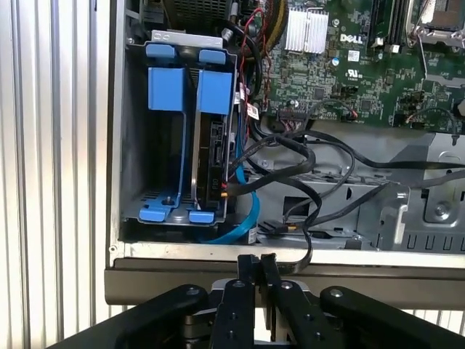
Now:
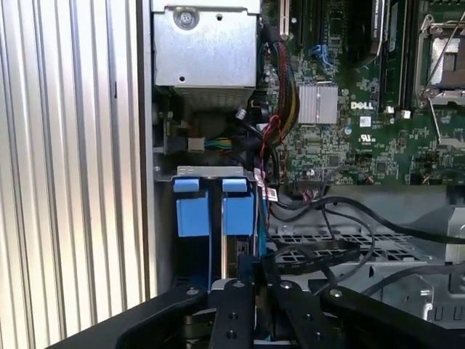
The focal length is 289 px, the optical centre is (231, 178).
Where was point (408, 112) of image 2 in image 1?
[397, 46]
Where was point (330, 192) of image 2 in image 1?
[313, 128]
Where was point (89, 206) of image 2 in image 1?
[60, 121]
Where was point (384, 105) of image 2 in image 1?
[374, 37]
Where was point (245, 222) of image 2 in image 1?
[221, 101]
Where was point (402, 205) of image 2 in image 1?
[384, 149]
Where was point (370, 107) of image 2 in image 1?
[359, 41]
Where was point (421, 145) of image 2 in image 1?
[406, 87]
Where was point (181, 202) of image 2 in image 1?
[153, 70]
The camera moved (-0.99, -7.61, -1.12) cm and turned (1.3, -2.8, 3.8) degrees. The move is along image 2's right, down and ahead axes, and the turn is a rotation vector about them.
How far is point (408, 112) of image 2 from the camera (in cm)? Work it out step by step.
Same point in image 1: (397, 46)
Lens distortion: small
Without the rotation = (397, 46) rotated by (-1.3, 2.8, -3.8) degrees = (405, 39)
Shift in y = 39 - 112 = -73 px
Pixels from centre = 39 - 178 = -139 px
Depth = (focal length * move down - pixels from centre * move ahead) / shift = (289 * (-7.61) - (-139) * (-1.12)) / (-73) = (-2199.29 - 155.68) / (-73) = -2354.97 / (-73) = 32.3 cm
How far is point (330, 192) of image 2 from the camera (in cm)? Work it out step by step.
Same point in image 1: (313, 128)
Lens distortion: small
Without the rotation = (313, 128) rotated by (-1.3, 2.8, -3.8) degrees = (325, 128)
Shift in y = 128 - 192 = -64 px
Pixels from centre = 128 - 178 = -50 px
Depth = (focal length * move down - pixels from centre * move ahead) / shift = (289 * (-7.61) - (-50) * (-1.12)) / (-64) = (-2199.29 - 56) / (-64) = -2255.29 / (-64) = 35.2 cm
